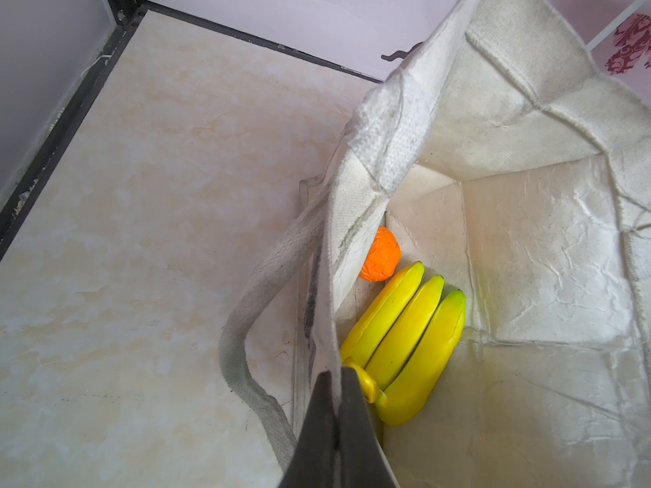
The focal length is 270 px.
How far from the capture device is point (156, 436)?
26.5cm

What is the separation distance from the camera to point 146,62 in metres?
0.411

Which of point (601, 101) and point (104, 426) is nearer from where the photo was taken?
point (601, 101)

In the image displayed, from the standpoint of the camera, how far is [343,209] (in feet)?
0.346

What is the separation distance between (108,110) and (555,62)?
0.477 m

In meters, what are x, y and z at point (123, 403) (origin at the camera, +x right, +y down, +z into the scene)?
(-0.189, 0.140, 0.267)

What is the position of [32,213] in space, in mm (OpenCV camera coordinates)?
(-316, -31, 303)

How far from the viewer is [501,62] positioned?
13.6cm

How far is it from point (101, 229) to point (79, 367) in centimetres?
13.4

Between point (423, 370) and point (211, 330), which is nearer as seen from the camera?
point (423, 370)

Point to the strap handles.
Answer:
[243, 321]

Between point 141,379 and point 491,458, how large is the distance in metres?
0.334

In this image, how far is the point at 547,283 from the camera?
247 mm

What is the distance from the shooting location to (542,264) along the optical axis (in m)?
0.248

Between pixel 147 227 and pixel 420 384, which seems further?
pixel 147 227

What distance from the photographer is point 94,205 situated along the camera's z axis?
321 mm

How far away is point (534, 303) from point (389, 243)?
0.509ft

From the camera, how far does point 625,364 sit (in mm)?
212
